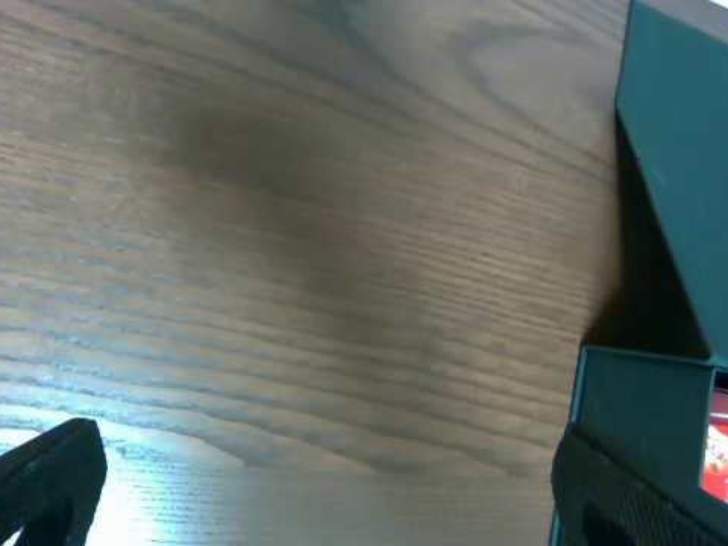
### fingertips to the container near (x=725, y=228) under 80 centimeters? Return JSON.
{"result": true}

